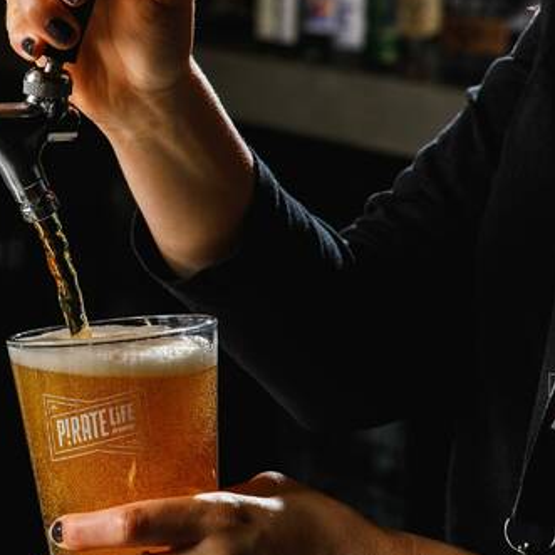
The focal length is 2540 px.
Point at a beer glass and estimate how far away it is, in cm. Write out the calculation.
Location: (119, 411)
Edges: (31, 458), (217, 359)
Apparent size = √((217 - 31)² + (458 - 359)²) = 211 px
Physical size ≈ 9.0 cm
Depth = focal length · physical size / apparent size = 2540 · 9.0 / 211 = 108.3 cm
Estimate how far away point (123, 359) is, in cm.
107.2
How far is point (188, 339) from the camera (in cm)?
109.8
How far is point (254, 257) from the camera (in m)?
1.417
